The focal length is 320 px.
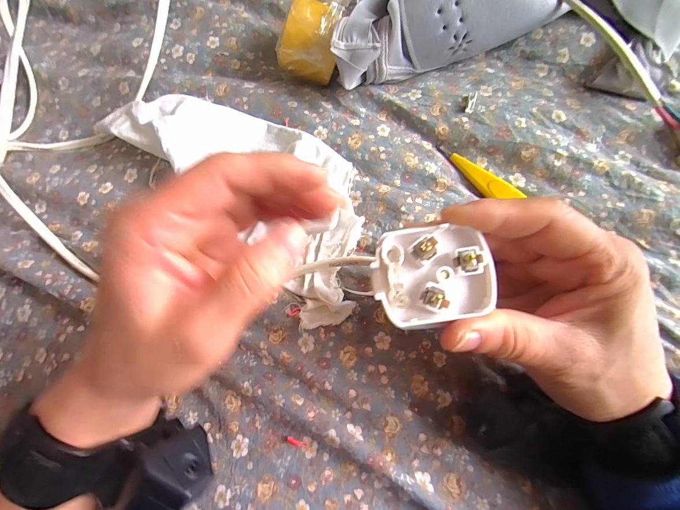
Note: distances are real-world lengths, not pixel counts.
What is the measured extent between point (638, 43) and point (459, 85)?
142mm

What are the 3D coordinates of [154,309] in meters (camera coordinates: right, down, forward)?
(-0.070, 0.021, 0.122)

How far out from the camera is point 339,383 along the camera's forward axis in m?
0.21

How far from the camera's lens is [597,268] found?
0.449ft

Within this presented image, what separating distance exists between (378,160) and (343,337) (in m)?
0.15

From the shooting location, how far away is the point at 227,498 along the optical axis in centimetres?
19.8

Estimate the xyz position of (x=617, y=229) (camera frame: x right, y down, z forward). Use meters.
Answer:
(0.207, -0.019, 0.240)

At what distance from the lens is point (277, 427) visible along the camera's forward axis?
0.667 feet

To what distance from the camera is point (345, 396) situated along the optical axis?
204 millimetres

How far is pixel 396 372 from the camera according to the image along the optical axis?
21.2 cm

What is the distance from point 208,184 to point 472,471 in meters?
0.21

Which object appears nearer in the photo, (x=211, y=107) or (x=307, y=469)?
(x=307, y=469)

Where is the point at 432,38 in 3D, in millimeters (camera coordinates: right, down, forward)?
(75, -176, 262)

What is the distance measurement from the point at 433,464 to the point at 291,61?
1.051 ft

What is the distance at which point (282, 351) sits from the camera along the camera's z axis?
0.22 m

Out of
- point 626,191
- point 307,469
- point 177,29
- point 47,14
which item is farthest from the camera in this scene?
point 47,14

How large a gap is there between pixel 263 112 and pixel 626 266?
0.27 meters

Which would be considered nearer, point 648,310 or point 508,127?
point 648,310

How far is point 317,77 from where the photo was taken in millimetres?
286

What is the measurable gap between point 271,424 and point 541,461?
0.16 meters

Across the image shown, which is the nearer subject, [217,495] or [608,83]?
[217,495]

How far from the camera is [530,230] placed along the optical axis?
139 millimetres

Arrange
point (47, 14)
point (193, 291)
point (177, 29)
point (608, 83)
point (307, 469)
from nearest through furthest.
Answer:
point (193, 291) → point (307, 469) → point (608, 83) → point (177, 29) → point (47, 14)
